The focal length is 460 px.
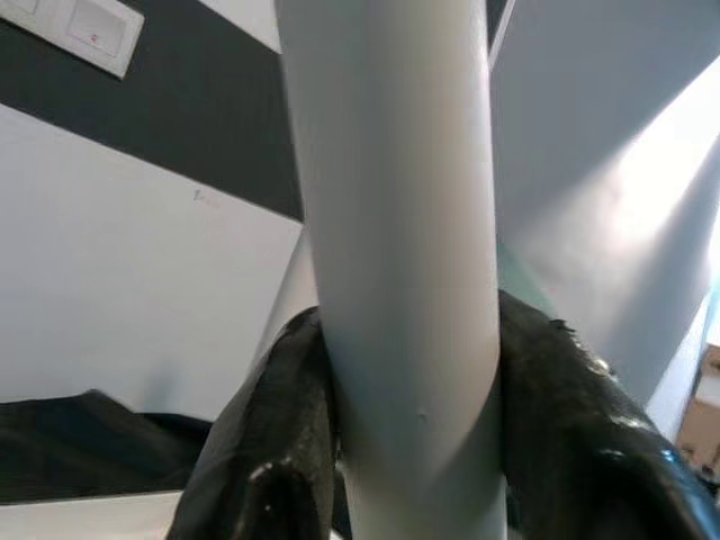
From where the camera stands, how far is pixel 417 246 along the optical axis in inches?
2.53

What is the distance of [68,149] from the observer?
0.51 m

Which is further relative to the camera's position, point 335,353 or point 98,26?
point 98,26

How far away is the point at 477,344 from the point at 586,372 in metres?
0.01

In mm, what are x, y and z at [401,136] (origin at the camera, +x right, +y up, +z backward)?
(5, 18, -61)

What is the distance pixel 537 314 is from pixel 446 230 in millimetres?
26

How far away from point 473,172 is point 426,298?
0.02 metres

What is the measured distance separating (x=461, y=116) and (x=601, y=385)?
0.133 feet

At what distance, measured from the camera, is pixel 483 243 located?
68 millimetres

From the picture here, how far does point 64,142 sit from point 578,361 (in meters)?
0.58

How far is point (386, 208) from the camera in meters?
0.06

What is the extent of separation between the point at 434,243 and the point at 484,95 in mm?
24

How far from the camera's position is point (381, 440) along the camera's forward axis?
73 millimetres

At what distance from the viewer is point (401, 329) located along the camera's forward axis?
0.07m

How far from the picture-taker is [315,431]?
63 millimetres

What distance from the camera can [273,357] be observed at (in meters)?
0.07

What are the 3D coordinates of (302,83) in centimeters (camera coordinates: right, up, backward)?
(-0.9, 2.7, -6.6)

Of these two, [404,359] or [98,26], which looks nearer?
[404,359]

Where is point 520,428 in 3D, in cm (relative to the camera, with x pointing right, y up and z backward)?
(2.4, -2.4, -6.9)

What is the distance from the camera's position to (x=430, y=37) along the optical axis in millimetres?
60
